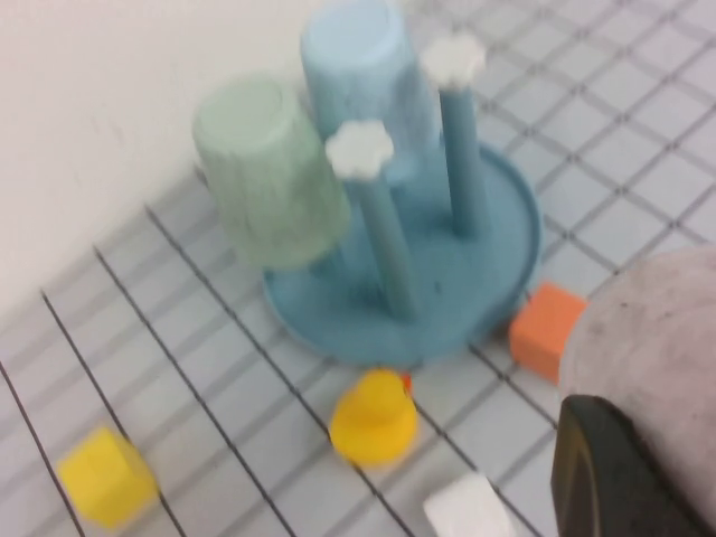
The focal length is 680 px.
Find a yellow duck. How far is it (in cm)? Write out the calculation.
Position in the image: (376, 421)
Edge pixels: (360, 379), (385, 466)
Apparent size = √((385 - 360)² + (466 - 379)²) = 91 px
True size ≈ 5.1 cm
Distance from the camera = focal length × true size / apparent size = 680 × 5.1 / 91 = 38.1 cm
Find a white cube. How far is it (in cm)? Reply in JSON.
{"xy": [470, 510], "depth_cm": 33.1}
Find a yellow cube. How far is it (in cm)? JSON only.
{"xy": [107, 476], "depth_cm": 38.3}
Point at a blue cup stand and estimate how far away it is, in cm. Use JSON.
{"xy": [503, 263], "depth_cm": 44.2}
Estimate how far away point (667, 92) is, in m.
0.498
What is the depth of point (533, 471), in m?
0.365
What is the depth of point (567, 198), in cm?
46.3
